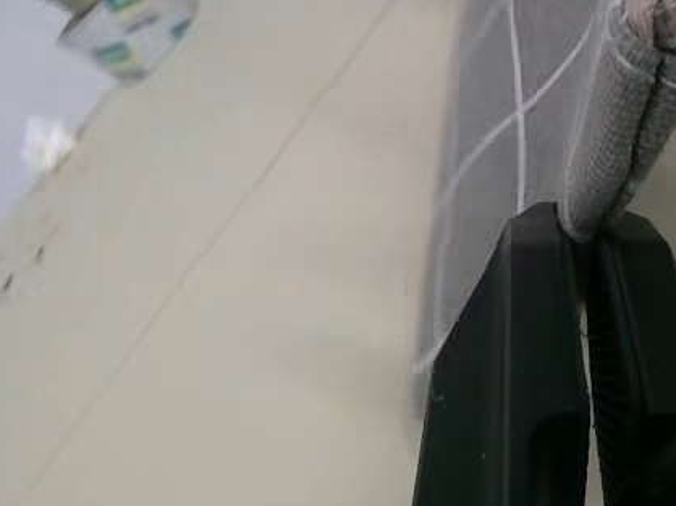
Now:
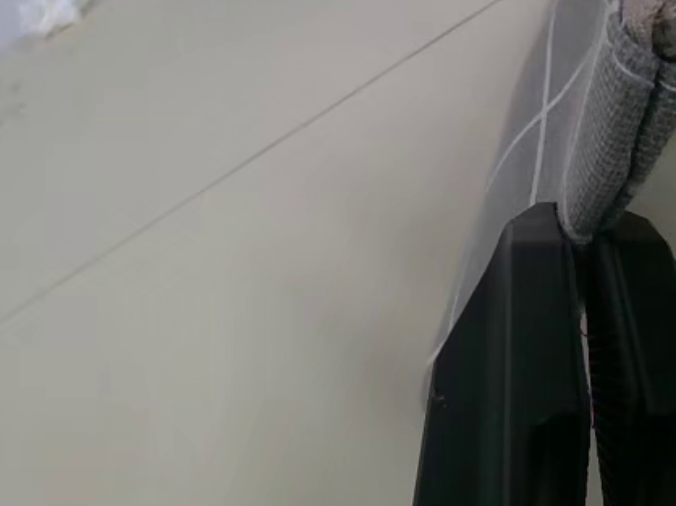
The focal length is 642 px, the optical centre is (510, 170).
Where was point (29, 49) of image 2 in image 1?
[43, 188]
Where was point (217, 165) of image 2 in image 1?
[249, 177]
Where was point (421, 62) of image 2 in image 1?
[391, 18]
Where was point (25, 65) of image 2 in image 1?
[45, 201]
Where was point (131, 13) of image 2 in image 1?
[121, 117]
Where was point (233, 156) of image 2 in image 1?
[260, 163]
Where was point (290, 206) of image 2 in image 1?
[325, 169]
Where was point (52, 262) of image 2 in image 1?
[139, 314]
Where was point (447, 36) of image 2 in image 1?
out of view
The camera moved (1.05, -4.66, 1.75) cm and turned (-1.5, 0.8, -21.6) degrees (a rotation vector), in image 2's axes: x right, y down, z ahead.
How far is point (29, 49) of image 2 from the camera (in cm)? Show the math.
In image 1: (43, 188)
Lens distortion: too large to triangulate
Estimated depth ≈ 49.0 cm
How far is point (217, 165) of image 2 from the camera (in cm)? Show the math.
In image 1: (249, 177)
Lens distortion: small
Without the rotation = (249, 177) rotated by (1.5, -0.8, 21.6) degrees = (257, 62)
Parallax in y = 62 - 165 = -103 px
Pixels from centre = 62 - 170 = -108 px
Depth = (focal length × move down - pixels from centre × move ahead) / parallax = (642 × (-4.66) - (-108) × 1.75) / (-103) = (-2991.72 - (-189)) / (-103) = -2802.72 / (-103) = 27.2 cm
